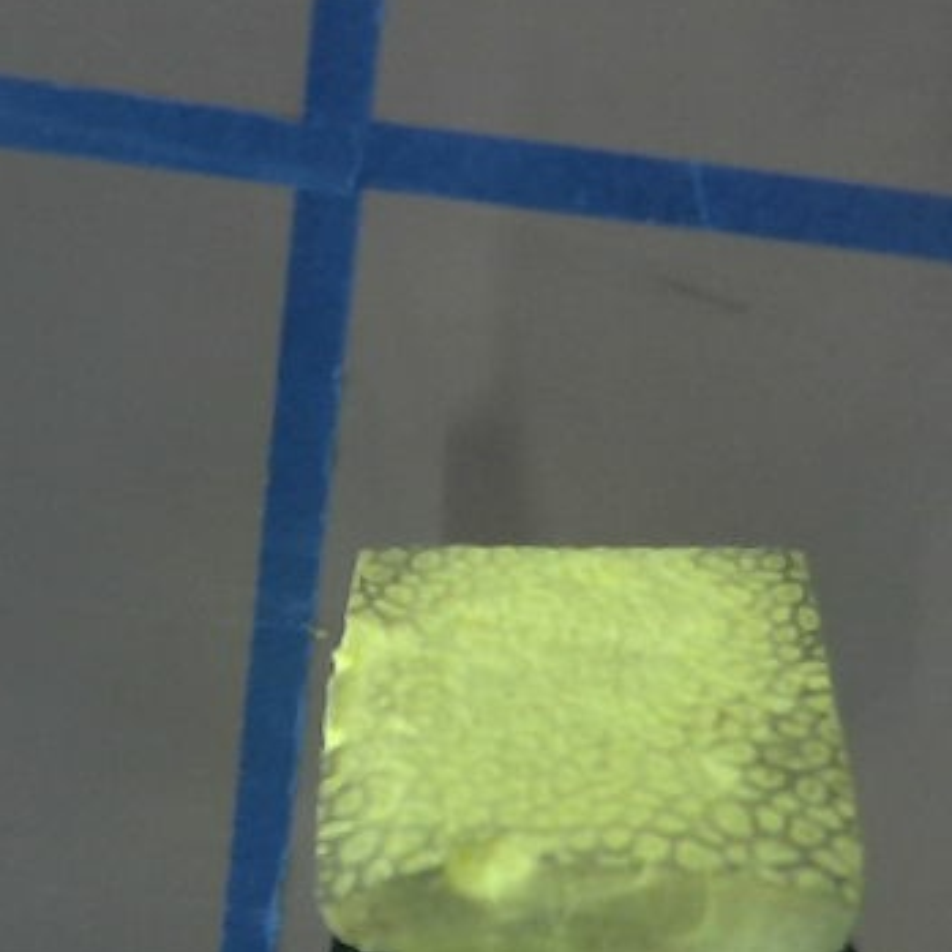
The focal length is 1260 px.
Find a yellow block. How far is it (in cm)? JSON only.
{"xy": [582, 789], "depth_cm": 13.5}
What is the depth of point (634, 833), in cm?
13.1
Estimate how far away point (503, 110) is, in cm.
18.7
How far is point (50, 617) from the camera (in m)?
0.20
